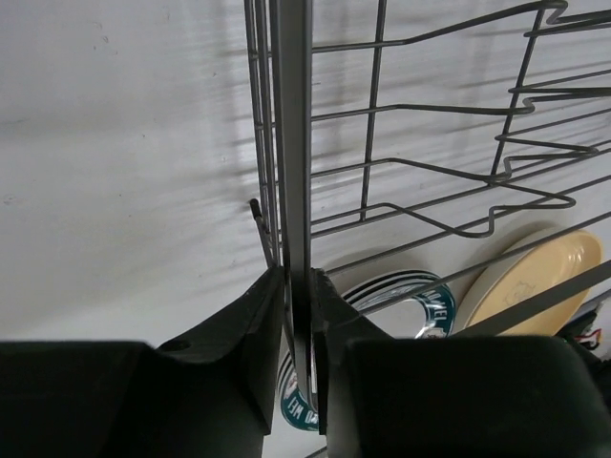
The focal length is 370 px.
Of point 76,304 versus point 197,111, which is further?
point 76,304

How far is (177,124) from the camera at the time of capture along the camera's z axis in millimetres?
175

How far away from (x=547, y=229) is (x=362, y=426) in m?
0.46

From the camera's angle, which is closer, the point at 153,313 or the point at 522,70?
the point at 153,313

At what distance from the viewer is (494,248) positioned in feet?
1.23

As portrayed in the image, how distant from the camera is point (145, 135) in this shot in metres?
0.17

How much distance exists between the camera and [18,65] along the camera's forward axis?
13.8 centimetres

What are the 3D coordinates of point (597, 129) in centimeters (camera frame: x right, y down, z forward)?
(26.8, -9.8, 34.3)

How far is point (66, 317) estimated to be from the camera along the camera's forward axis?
0.20 m

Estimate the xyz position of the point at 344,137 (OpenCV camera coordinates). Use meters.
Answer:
(0.021, -0.058, 0.223)

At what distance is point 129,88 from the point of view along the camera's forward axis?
15.9 centimetres

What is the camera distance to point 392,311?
32.8cm

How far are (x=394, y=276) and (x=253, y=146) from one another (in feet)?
0.54

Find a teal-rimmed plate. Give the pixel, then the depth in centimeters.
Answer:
(410, 301), 33.1 centimeters

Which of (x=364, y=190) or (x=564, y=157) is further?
(x=564, y=157)

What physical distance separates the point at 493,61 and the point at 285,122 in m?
0.21

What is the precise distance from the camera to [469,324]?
0.39 m

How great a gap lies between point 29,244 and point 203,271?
3.49 inches
